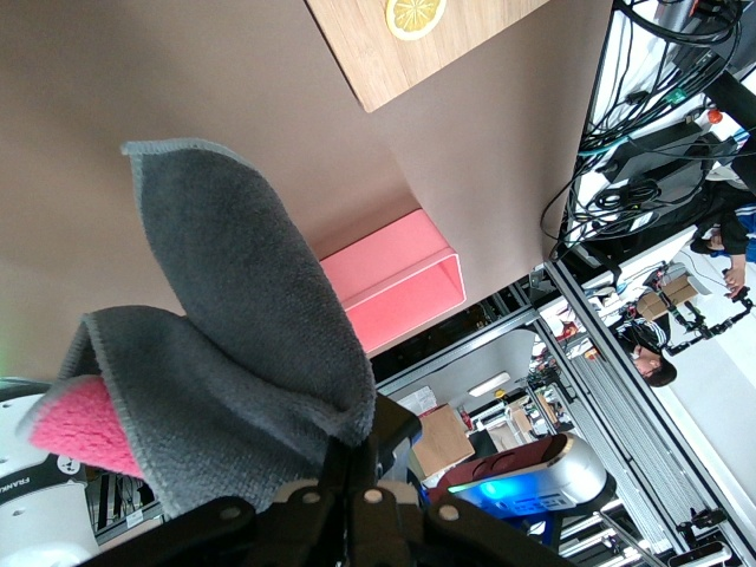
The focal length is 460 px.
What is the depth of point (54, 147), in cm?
39.2
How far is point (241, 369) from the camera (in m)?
0.19
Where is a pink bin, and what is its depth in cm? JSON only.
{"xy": [397, 278], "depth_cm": 72.7}
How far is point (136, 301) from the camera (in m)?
0.63
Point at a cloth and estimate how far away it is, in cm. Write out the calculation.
Position in the image: (232, 392)
Edges: (165, 508), (279, 200)
Size in the image = √((279 - 165)² + (508 - 200)²) = 328 px
Physical size ≈ 12.9 cm
Distance from the camera = focal length × physical size / size in the image = 460 × 12.9 / 328 = 18.1 cm
